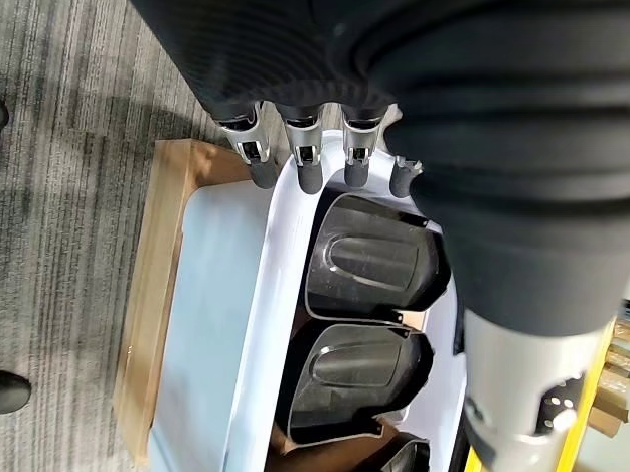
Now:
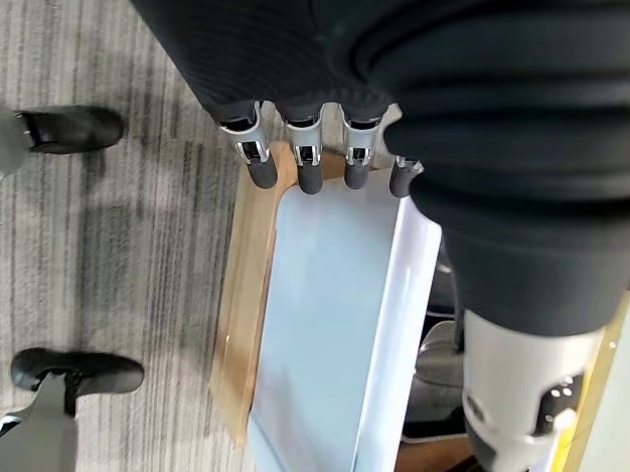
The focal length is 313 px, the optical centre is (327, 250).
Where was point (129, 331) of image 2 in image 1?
[12, 343]
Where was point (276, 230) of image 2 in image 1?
[183, 232]
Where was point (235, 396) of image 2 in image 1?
[137, 410]
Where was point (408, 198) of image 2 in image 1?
[277, 202]
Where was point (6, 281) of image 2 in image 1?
out of view
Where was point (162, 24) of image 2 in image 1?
on the gripper
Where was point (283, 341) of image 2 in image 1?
[184, 349]
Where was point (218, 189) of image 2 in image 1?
[125, 186]
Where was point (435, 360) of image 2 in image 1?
[335, 361]
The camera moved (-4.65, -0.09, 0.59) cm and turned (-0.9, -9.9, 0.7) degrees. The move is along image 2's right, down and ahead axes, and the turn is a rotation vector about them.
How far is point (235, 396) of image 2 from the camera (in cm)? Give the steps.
In image 1: (137, 410)
Lens distortion: small
With the camera's turn undone = (137, 410) rotated by (0.9, 9.9, -0.7) degrees = (207, 393)
Parallax in x = 207 − 235 = -28 px
Pixels from centre = 207 − 327 = -120 px
Depth = (focal length × move right − pixels from centre × move ahead) / parallax = (313 × (-4.65) − (-120) × 0.59) / (-28) = (-1455.45 − (-70.8)) / (-28) = -1384.65 / (-28) = 49.5 cm
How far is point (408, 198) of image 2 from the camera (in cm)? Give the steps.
In image 1: (277, 202)
Lens distortion: small
With the camera's turn undone = (277, 202) rotated by (0.9, 9.9, -0.7) degrees = (331, 198)
Parallax in x = 331 − 408 = -77 px
Pixels from centre = 331 − 327 = 4 px
Depth = (focal length × move right − pixels from centre × move ahead) / parallax = (313 × (-4.65) − 4 × 0.59) / (-77) = (-1455.45 − 2.36) / (-77) = -1457.81 / (-77) = 18.9 cm
